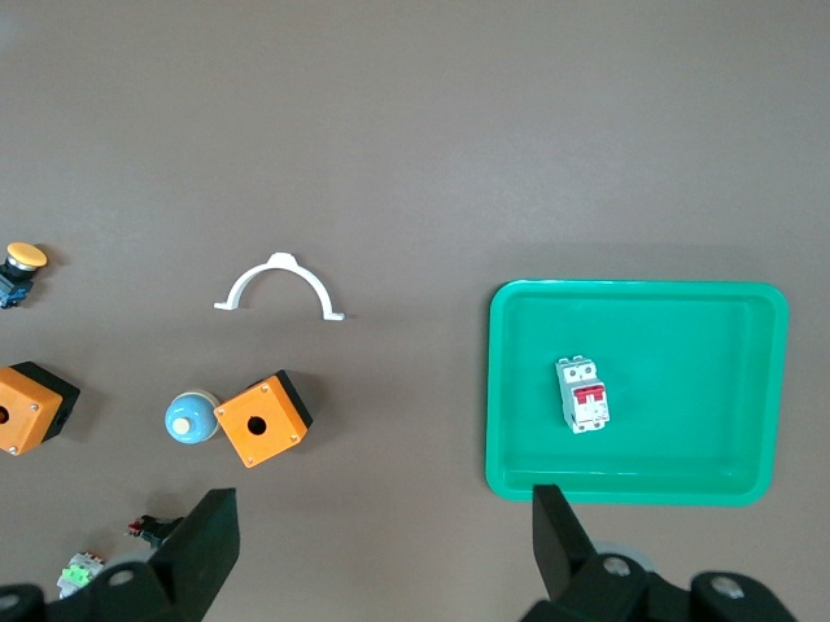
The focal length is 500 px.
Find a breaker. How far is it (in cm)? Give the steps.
Position in the image: (584, 389)
Opposite edges: (562, 397), (604, 390)
Size in the image = √((604 - 562)² + (397 - 390)²) = 43 px
Physical size ≈ 4.5 cm
Depth = focal length · physical size / size in the image = 500 · 4.5 / 43 = 52.3 cm
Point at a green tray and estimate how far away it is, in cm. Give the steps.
Position in the image: (687, 355)
Opposite edges: (489, 389), (780, 394)
Size in the image = √((780 - 489)² + (394 - 389)²) = 291 px
Physical size ≈ 32.3 cm
Depth = focal length · physical size / size in the image = 500 · 32.3 / 291 = 55.5 cm
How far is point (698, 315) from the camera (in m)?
0.576
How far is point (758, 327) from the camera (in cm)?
56.4
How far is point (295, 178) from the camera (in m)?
0.575
